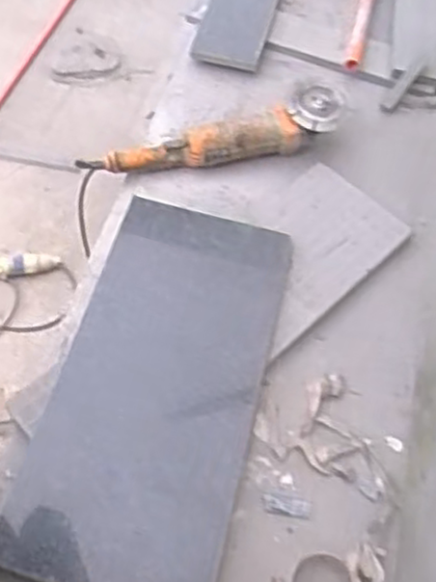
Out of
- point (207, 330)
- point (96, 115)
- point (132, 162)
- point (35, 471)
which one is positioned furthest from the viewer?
point (96, 115)

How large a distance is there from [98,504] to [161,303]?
26.7 centimetres

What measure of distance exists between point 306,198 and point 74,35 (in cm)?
166.7

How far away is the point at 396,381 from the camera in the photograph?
37.86 inches

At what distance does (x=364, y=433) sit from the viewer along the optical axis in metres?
0.93

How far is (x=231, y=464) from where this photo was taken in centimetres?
88.0

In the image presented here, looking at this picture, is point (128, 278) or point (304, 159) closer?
point (128, 278)

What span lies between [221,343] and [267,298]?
0.307 feet

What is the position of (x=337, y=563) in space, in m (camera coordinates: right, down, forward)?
(0.126, 0.288, 0.830)

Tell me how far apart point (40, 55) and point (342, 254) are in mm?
1690

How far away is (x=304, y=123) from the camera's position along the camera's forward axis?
3.628ft

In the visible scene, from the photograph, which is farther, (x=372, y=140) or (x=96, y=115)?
(x=96, y=115)

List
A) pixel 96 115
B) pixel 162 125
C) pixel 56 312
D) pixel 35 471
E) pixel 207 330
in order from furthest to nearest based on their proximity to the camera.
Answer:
pixel 96 115
pixel 56 312
pixel 162 125
pixel 207 330
pixel 35 471

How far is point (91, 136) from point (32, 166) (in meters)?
0.21

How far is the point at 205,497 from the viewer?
84.7cm

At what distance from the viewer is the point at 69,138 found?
7.001 feet

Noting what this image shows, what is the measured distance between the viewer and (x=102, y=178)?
2021 mm

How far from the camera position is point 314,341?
98.3cm

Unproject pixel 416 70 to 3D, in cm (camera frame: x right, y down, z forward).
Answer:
(35.3, -39.5, 126.6)

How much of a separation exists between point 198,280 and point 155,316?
0.08m

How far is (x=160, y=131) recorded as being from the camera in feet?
3.91

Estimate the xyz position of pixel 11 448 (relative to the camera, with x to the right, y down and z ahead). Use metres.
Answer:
(-0.252, 0.188, 0.884)

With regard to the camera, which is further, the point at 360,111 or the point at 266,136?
the point at 360,111
